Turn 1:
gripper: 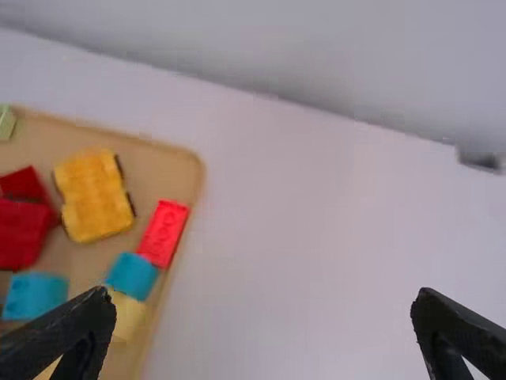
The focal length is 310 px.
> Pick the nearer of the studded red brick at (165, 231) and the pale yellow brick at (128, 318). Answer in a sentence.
Of the studded red brick at (165, 231) and the pale yellow brick at (128, 318), the lower depth value goes to the pale yellow brick.
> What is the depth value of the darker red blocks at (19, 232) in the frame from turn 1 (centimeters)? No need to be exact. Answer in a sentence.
The distance from the camera to the darker red blocks at (19, 232) in the frame from turn 1 is 27 cm.
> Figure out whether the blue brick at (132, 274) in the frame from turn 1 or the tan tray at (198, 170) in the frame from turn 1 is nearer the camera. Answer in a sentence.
Looking at the tan tray at (198, 170) in the frame from turn 1 and the blue brick at (132, 274) in the frame from turn 1, what sits nearer the lens is the blue brick.
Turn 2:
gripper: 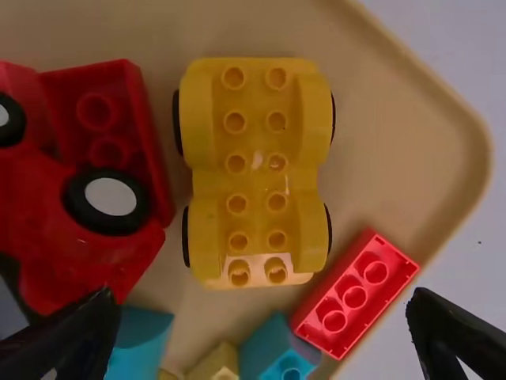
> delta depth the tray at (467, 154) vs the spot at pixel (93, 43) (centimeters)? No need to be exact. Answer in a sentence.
The camera's distance to the tray at (467, 154) is greater than its distance to the spot at pixel (93, 43) by 3 cm.
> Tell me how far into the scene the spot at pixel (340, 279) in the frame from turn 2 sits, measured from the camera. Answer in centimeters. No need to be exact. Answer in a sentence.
Along the camera's viewing axis, the spot at pixel (340, 279) in the frame from turn 2 is 15 cm out.
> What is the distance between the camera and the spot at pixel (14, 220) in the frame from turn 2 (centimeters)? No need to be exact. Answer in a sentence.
Relative to the camera, the spot at pixel (14, 220) in the frame from turn 2 sits at a depth of 11 cm.
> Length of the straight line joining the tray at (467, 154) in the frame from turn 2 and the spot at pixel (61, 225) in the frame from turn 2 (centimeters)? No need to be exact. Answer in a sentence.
The spot at pixel (61, 225) in the frame from turn 2 lies at a distance from the tray at (467, 154) in the frame from turn 2 of about 18 cm.
